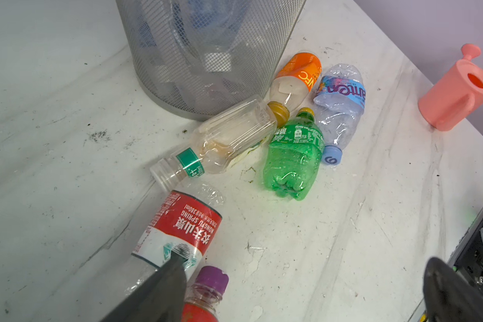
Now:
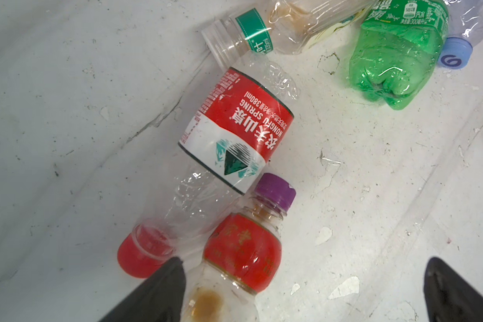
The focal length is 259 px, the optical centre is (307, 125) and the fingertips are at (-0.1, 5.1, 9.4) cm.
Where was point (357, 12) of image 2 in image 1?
[262, 139]
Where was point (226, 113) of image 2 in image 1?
[170, 222]
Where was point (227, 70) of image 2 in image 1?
[170, 192]
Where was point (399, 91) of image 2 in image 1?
[297, 187]
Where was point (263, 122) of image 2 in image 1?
[198, 224]
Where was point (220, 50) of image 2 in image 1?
[164, 179]
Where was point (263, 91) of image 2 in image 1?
[198, 202]
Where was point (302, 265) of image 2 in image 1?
out of view
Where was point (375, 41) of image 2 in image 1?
[278, 155]
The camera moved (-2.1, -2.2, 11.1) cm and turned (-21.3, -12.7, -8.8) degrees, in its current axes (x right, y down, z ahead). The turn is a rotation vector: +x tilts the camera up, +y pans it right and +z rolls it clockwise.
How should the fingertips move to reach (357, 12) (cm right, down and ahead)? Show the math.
In image 1: (262, 139)
Lens distortion: small
With the camera's turn undone = (262, 139) rotated by (21.3, 12.7, 8.8) degrees = (326, 37)
Parallax in x = 326 − 357 = -31 px
Pixels from centre = 326 − 307 = 19 px
Depth = (focal length × move right − pixels from centre × move ahead) ÷ parallax = (259 × (-2.1) − 19 × 11.1) ÷ (-31) = (-543.9 − 210.9) ÷ (-31) = -754.8 ÷ (-31) = 24.3 cm
Right of the camera ≈ 4.7 cm
Down from the camera ≈ -9.9 cm
Offset = (right, down, depth) − fingertips = (4.7, -9.9, 24.3) − (-0.1, 5.1, 9.4) = (4.8, -15.0, 14.9) cm
Between the fingers? no
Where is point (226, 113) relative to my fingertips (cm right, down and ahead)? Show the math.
In image 1: (170, 222)
Lens distortion: small, but non-square pixels can throw off triangulation
Estimated depth ≈ 18.0 cm
Right of the camera = (x − centre x) × depth ÷ focal length = (226 − 307) × 18.0 ÷ 259 = -5.6 cm
Down from the camera = (y − centre y) × depth ÷ focal length = (113 − 125) × 18.0 ÷ 259 = -0.8 cm
Offset = (right, down, depth) − fingertips = (-5.6, -0.8, 18.0) − (-0.1, 5.1, 9.4) = (-5.5, -5.9, 8.6) cm
Between the fingers? no
